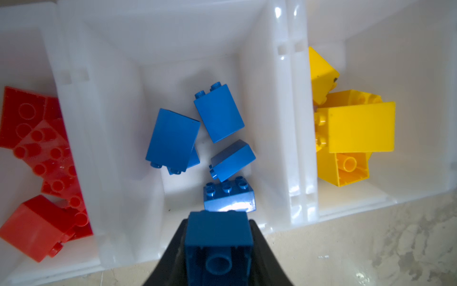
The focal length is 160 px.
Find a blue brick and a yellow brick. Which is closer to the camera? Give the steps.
Blue brick: pixel (215, 104), depth ≈ 13.7 cm
Yellow brick: pixel (354, 128), depth ≈ 11.4 cm
Compare the depths: 11.4 < 13.7
Closer to the camera: yellow brick
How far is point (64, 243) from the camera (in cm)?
14.9
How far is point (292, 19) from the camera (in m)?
0.091
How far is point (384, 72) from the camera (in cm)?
14.3
